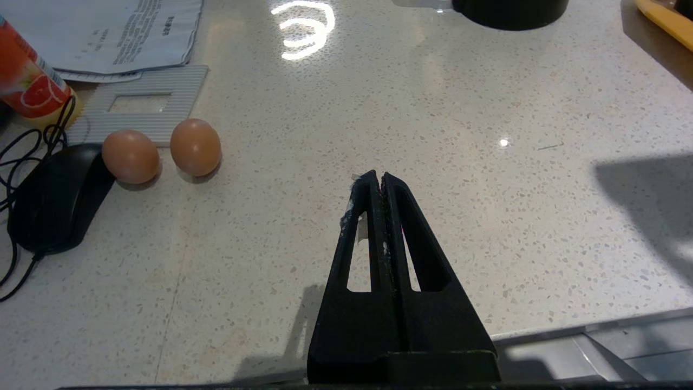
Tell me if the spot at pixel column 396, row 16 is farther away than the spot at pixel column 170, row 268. yes
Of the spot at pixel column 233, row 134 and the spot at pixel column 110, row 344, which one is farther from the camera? spot at pixel column 233, row 134
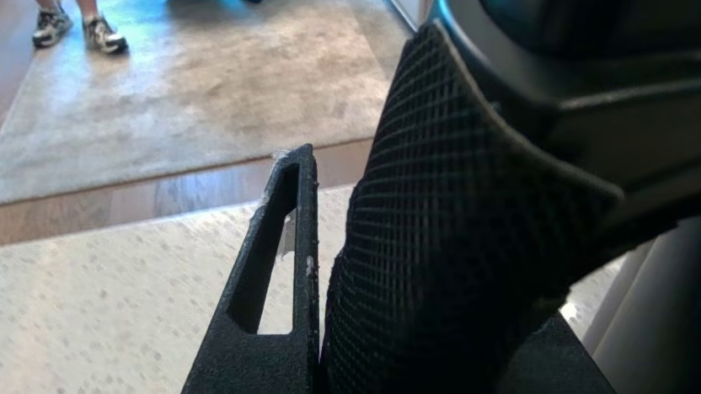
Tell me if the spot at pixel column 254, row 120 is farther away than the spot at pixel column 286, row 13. no
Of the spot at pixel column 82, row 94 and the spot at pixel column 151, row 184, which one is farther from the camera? spot at pixel column 82, row 94
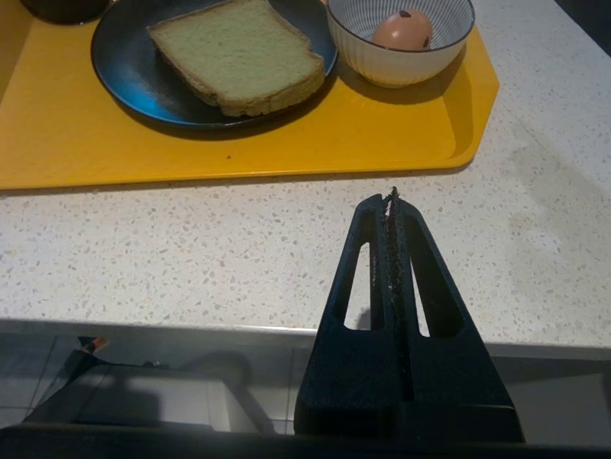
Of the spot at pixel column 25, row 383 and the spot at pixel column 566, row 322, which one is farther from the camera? spot at pixel column 25, row 383
